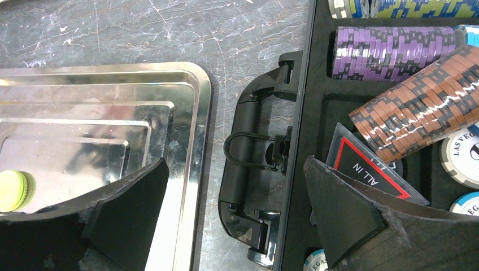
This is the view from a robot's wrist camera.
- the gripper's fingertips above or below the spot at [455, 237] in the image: Above
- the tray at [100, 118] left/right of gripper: Left
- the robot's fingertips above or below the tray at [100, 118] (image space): Below
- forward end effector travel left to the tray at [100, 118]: 11 centimeters
